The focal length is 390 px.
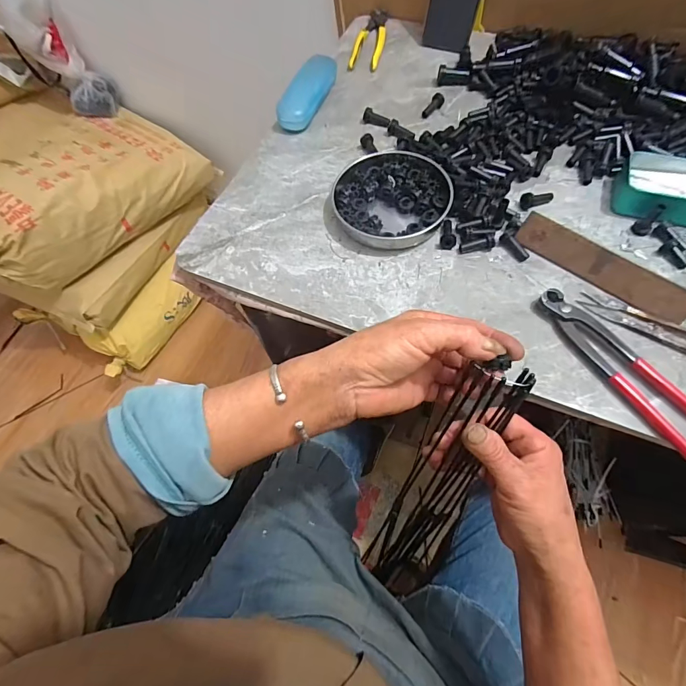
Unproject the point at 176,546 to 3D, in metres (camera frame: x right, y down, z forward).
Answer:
(-0.416, 0.506, 0.960)

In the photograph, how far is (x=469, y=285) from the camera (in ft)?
1.397

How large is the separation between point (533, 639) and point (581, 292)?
32.3 cm

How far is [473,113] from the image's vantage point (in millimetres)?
546

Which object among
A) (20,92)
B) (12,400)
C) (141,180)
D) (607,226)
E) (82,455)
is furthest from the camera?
(12,400)

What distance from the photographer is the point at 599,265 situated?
0.410 meters

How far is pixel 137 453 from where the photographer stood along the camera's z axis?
24.4 cm

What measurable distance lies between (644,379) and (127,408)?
43.6cm

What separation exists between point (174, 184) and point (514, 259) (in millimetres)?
1022

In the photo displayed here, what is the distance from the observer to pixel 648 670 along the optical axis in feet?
2.937

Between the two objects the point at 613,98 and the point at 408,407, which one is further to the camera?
the point at 613,98

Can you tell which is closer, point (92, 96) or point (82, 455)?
point (82, 455)

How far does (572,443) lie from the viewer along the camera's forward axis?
105.7 cm

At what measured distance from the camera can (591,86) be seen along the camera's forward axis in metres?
0.528

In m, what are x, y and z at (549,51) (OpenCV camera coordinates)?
(0.305, -0.430, 0.570)

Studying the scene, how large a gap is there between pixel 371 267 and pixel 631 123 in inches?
16.07

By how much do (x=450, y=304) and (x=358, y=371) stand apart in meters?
0.205

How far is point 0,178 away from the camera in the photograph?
891mm

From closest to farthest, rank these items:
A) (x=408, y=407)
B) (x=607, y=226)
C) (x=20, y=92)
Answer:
(x=408, y=407), (x=607, y=226), (x=20, y=92)

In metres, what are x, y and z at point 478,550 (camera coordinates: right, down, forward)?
(0.172, 0.264, 0.490)

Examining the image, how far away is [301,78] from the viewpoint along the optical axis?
22.11 inches

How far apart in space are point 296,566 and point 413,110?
0.646 metres

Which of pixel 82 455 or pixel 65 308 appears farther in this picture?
pixel 65 308
